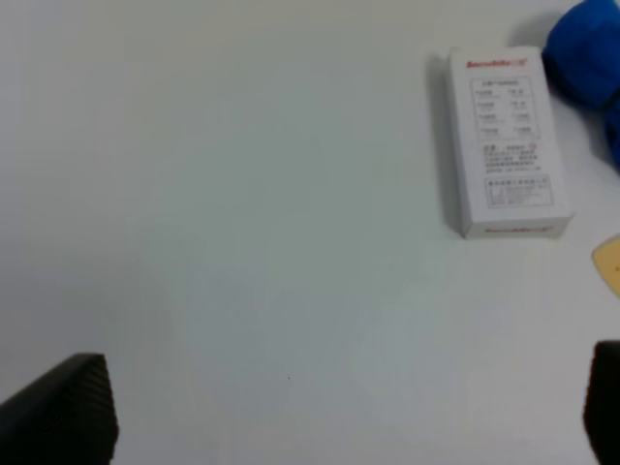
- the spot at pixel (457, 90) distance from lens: 0.465 meters
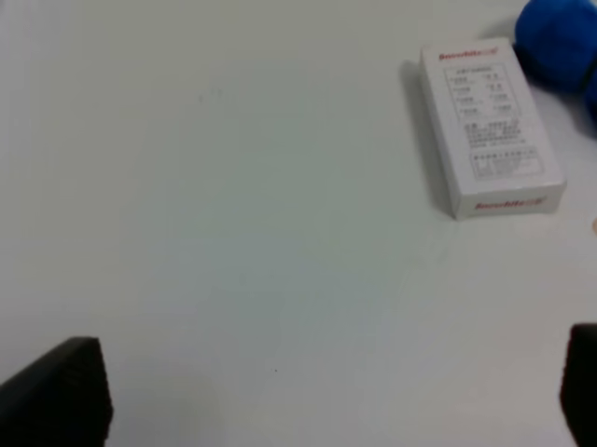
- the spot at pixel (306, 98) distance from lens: 0.503 meters
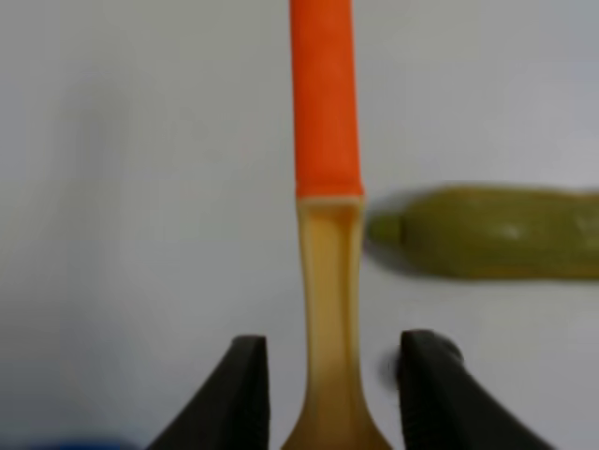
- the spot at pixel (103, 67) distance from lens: 0.272 meters
